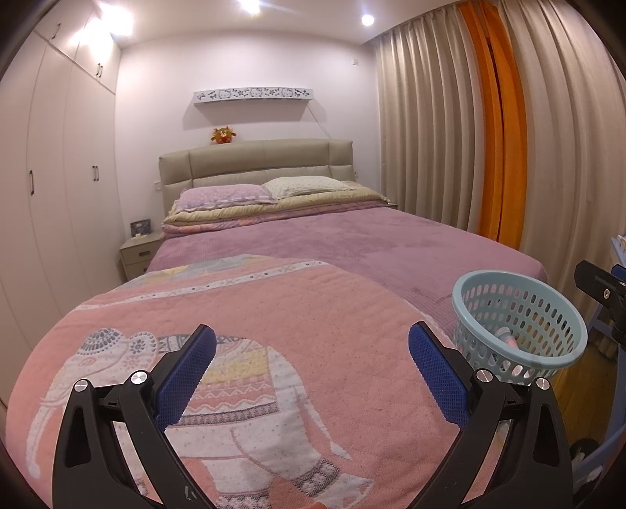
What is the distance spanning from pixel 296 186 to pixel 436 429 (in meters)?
1.766

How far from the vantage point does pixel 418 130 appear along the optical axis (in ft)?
6.270

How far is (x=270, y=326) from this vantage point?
0.843 feet

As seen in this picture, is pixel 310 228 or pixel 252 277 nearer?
pixel 252 277

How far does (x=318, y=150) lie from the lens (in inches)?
87.00

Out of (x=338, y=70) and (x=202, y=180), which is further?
(x=338, y=70)

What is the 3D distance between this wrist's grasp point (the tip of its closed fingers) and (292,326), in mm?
133

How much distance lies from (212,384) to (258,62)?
8.770 feet

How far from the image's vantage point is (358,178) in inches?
103.33

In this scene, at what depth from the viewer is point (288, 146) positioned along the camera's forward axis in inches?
82.17

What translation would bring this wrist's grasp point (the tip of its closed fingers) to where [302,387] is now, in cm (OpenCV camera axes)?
(-0.9, 7.1, 5.0)

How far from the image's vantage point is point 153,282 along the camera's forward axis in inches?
13.89

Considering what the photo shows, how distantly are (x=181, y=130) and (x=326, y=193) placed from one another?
1.500 m

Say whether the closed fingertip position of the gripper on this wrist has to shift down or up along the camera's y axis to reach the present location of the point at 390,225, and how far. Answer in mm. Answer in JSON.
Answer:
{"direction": "up", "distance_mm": 238}

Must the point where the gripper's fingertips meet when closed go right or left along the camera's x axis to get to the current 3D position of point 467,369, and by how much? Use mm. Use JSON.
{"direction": "right", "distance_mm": 55}

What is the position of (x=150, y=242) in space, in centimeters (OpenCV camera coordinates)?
(-135.6, -14.3, 167.7)

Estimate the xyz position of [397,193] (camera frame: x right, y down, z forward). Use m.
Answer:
(0.926, -0.725, 2.488)

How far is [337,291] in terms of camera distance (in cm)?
31.7

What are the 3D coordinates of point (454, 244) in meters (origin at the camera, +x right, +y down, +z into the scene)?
(0.690, -0.070, 1.037)

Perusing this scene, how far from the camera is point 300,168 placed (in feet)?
7.146

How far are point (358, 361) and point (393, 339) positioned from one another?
0.048m

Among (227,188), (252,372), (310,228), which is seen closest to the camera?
(252,372)

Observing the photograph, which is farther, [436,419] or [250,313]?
[250,313]

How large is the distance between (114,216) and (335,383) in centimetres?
234.8

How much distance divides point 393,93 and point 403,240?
1.989m

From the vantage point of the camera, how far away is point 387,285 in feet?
2.344

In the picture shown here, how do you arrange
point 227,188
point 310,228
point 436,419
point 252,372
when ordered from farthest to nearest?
point 227,188 > point 310,228 > point 252,372 > point 436,419
